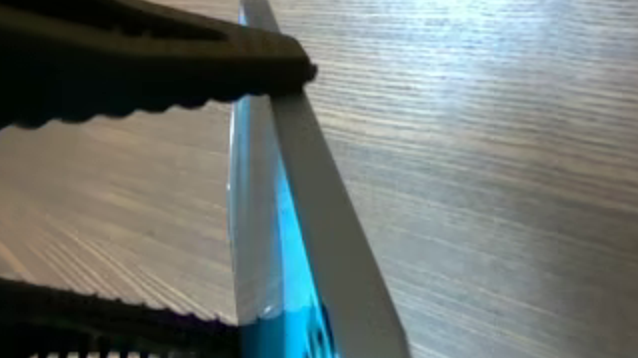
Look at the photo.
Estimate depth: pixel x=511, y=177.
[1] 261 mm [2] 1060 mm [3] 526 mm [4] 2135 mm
1
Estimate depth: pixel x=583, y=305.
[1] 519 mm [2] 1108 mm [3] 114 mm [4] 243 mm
4
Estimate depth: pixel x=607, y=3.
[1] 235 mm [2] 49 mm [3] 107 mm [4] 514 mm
1
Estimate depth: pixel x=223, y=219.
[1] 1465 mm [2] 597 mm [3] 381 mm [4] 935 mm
3
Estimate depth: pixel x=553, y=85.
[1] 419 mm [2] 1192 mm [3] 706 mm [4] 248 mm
4
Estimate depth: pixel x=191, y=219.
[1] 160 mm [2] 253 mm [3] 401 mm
3
